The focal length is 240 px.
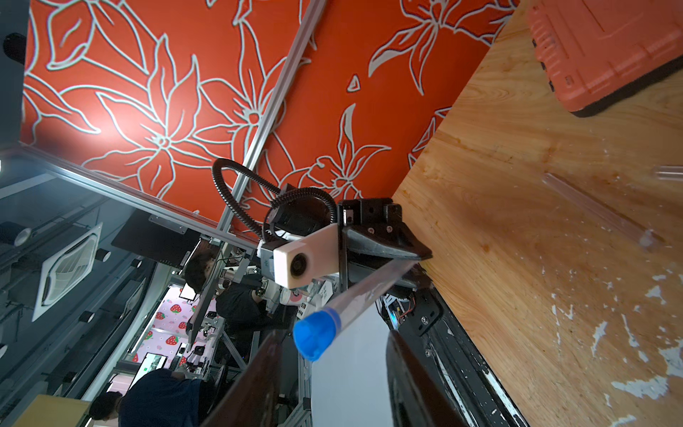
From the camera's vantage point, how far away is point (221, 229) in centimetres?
74.7

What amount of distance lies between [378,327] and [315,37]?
2.216 feet

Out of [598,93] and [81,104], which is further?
[81,104]

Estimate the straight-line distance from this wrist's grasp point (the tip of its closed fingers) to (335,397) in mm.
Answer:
641

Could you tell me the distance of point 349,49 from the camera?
24.15 inches

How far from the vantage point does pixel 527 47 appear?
50.6 centimetres

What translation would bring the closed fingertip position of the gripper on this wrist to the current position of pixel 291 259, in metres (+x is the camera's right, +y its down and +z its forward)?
(-0.035, -0.011, 0.100)

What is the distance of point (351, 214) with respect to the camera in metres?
0.258

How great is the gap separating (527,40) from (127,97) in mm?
931

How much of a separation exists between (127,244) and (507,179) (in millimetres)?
1063

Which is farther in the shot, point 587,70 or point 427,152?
point 427,152

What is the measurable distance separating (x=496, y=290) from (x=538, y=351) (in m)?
0.086

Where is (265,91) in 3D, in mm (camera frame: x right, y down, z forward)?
(-178, -281, 616)

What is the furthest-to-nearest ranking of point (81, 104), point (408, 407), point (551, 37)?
point (81, 104)
point (551, 37)
point (408, 407)

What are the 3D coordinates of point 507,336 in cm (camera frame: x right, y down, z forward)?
(24.2, 16.7, 33.4)

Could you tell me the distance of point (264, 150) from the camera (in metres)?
0.686

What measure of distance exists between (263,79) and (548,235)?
0.647 metres

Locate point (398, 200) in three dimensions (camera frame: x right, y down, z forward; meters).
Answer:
(0.192, -0.022, 0.709)

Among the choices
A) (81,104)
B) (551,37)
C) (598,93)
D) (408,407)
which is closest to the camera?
(408,407)

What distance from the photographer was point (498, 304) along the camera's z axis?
0.360m

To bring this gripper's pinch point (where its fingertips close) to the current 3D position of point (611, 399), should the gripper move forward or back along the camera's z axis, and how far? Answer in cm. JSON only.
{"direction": "forward", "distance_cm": 14.1}

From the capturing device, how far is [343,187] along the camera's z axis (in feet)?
2.517

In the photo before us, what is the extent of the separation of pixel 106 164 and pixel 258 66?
484 millimetres

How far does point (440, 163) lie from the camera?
60.6 cm

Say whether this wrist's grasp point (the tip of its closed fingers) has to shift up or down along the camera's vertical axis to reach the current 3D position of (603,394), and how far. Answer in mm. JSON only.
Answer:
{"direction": "down", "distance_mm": 125}

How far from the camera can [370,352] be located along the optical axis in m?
0.555

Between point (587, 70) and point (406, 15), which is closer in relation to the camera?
point (587, 70)
